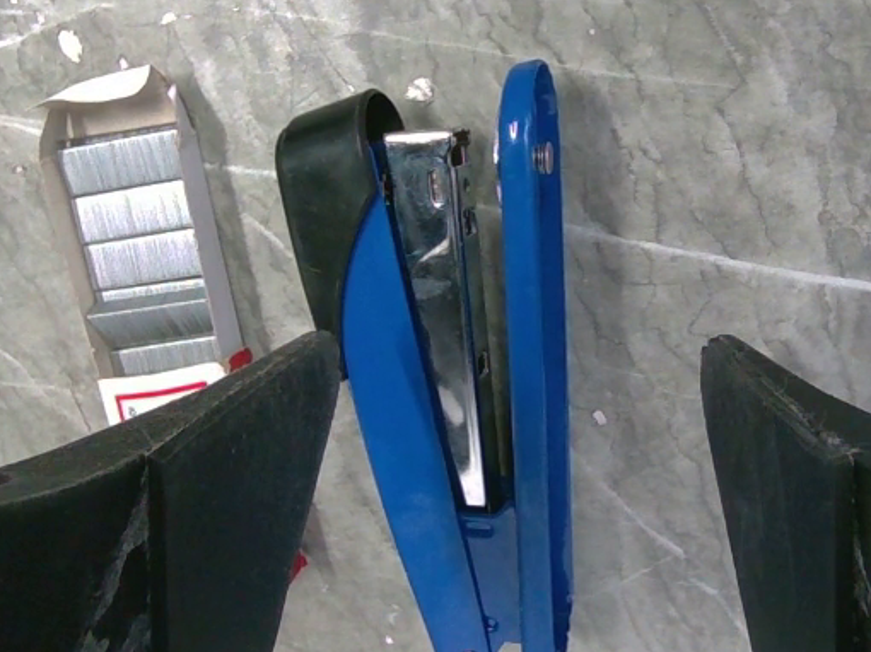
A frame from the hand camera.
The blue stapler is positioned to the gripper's left.
